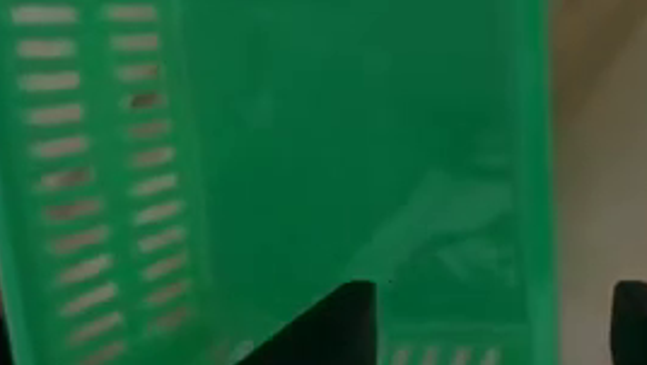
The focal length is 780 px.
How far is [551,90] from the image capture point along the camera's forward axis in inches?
6.82

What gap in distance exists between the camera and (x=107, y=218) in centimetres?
18.7

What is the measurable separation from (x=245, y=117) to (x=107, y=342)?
0.063 meters

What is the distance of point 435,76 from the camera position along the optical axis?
18.2cm

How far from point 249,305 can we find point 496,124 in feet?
0.276

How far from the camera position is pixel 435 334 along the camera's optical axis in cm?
19.6

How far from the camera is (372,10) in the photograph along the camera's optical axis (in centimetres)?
18.4

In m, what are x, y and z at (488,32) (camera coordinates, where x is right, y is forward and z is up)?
(0.038, 0.175, 0.034)

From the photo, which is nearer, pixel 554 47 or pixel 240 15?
pixel 554 47

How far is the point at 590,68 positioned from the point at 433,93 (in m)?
0.037

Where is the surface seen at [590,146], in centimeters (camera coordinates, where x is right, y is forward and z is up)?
(6.1, 17.3, 0.8)

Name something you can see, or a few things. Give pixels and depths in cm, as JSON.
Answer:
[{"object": "perforated green basket", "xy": [259, 30], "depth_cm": 19.6}]

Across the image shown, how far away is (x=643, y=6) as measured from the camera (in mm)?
162

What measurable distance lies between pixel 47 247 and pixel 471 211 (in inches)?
3.70

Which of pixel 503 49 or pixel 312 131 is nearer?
pixel 503 49

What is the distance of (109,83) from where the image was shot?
0.187 meters

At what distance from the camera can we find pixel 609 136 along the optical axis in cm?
17.1
